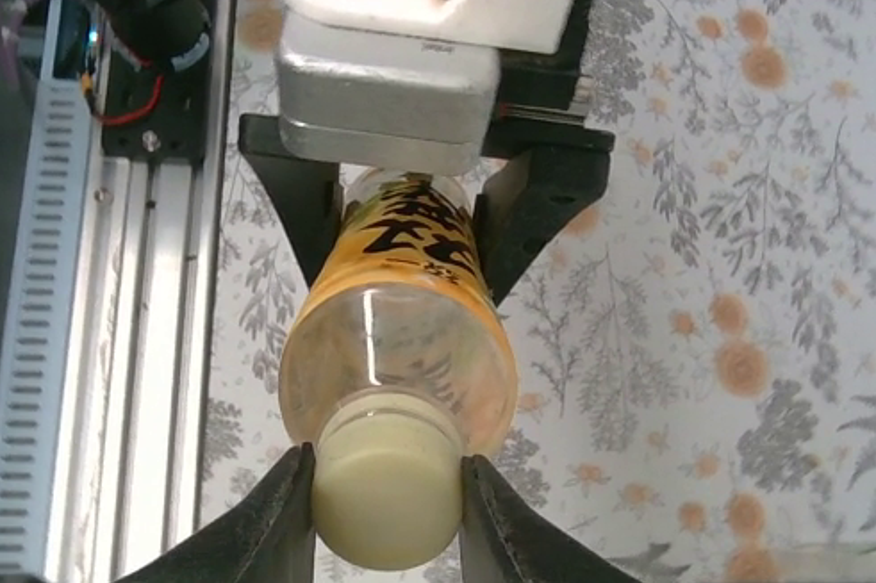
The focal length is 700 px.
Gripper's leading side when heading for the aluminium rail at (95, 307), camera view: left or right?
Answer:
Left.
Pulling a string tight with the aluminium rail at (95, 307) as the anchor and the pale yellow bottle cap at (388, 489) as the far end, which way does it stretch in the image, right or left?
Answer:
Right.
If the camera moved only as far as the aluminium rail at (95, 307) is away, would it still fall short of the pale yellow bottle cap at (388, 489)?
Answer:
No.
